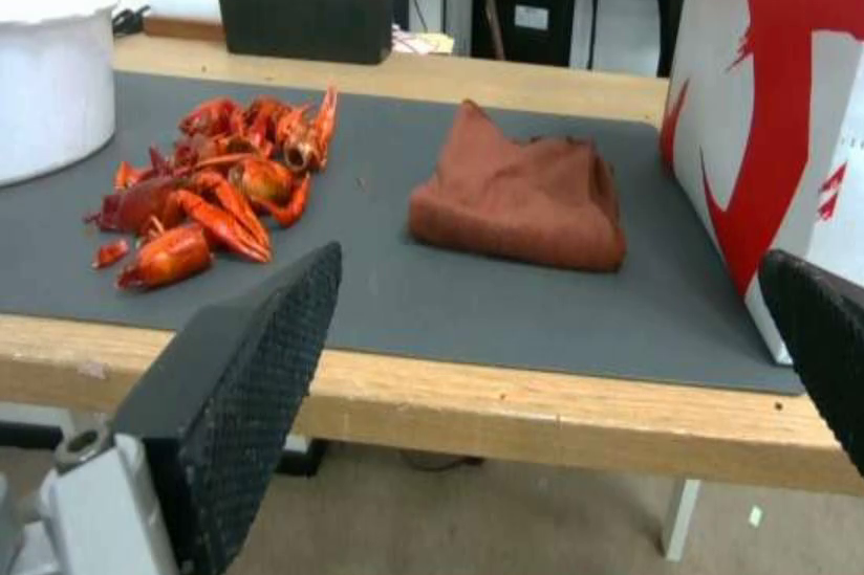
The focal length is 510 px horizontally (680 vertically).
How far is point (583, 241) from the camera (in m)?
0.342
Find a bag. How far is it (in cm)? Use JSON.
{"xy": [828, 70], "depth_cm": 24.8}
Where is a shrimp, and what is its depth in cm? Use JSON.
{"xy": [211, 184], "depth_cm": 33.5}
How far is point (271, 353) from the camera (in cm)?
9.0
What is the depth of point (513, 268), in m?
0.339
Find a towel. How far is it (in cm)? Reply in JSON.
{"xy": [519, 200], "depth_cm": 37.5}
